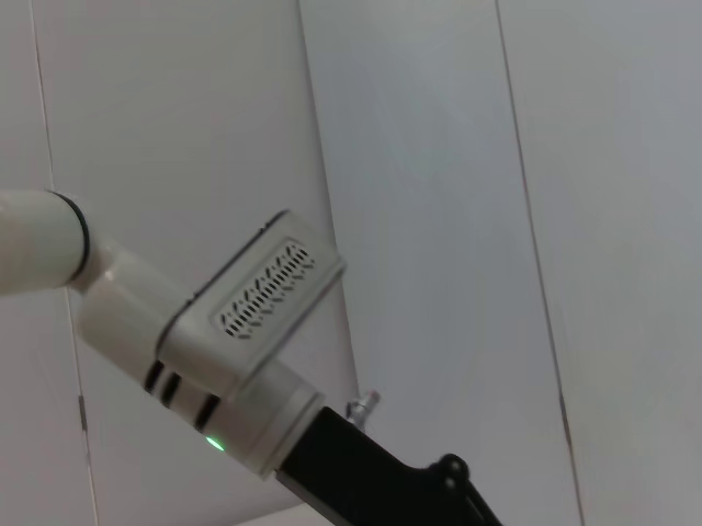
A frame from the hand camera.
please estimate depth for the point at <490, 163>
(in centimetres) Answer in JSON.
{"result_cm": 68.4}
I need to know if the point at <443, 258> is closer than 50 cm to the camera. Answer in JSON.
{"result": false}
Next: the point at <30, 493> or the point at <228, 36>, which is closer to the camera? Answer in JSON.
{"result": "point at <30, 493>"}
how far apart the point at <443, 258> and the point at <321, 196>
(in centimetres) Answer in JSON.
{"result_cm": 29.3}
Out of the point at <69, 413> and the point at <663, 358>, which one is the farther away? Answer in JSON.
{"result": "point at <69, 413>"}
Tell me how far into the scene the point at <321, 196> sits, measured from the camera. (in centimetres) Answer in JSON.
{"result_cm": 99.5}
